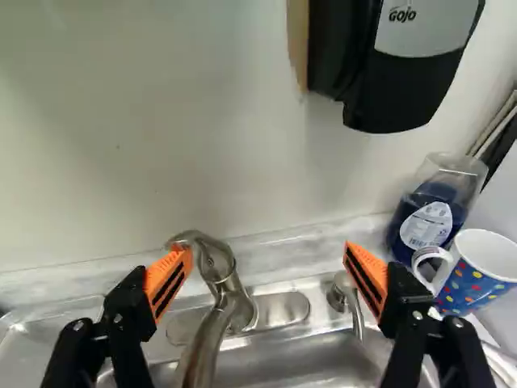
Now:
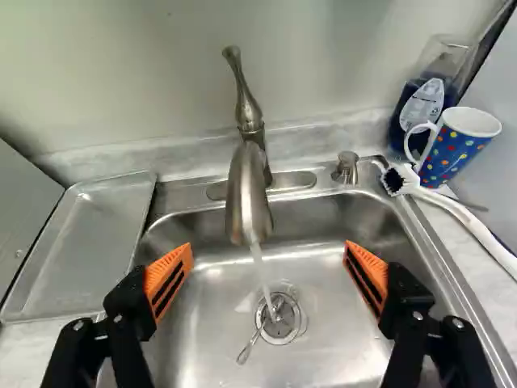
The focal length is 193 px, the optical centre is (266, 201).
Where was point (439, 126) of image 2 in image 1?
[455, 258]
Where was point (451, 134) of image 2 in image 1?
[475, 274]
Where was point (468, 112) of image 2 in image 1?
[484, 237]
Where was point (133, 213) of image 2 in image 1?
hidden
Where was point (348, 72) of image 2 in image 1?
[334, 187]
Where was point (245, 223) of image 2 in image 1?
out of view
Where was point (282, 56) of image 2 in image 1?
[256, 178]
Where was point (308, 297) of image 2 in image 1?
out of view
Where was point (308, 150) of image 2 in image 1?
[296, 261]
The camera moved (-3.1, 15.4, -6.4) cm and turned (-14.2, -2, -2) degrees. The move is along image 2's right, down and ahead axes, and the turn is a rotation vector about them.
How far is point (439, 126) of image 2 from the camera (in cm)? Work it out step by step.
In image 1: (455, 258)
Lens distortion: small
With the camera's turn undone = (455, 258) rotated by (14.2, 2, 2) degrees = (458, 216)
Disparity in y = 216 - 126 = 90 px
Pixels from centre = 216 - 201 = 15 px
Depth = (focal length × move down - pixels from centre × move ahead) / disparity = (193 × 15.4 - 15 × (-6.4)) / 90 = (2972.2 - (-96)) / 90 = 3068.2 / 90 = 34.1 cm
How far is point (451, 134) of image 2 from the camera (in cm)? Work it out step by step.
In image 1: (475, 274)
Lens distortion: too large to triangulate
Estimated depth ≈ 31.5 cm
